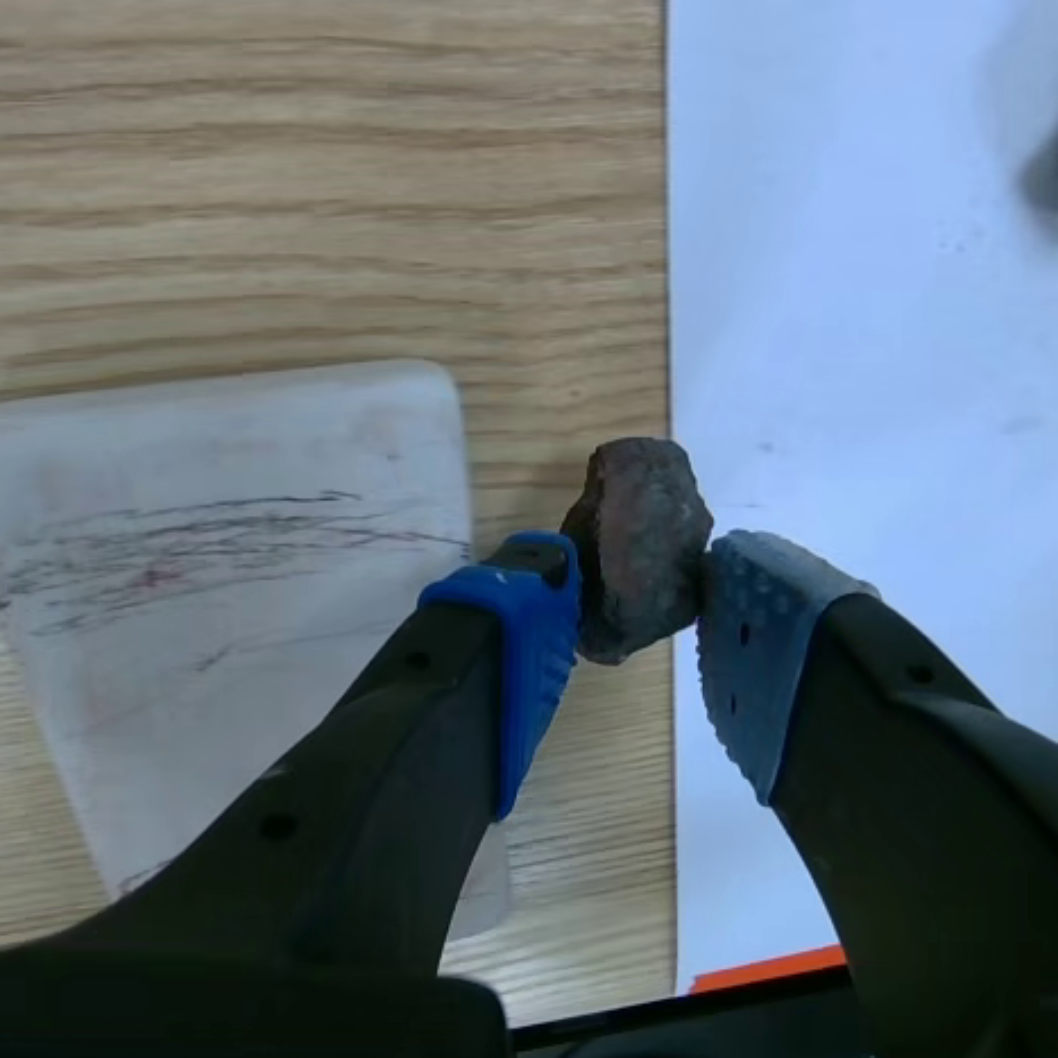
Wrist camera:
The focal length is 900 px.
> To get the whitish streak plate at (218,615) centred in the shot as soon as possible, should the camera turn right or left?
left
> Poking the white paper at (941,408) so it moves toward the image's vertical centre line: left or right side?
right
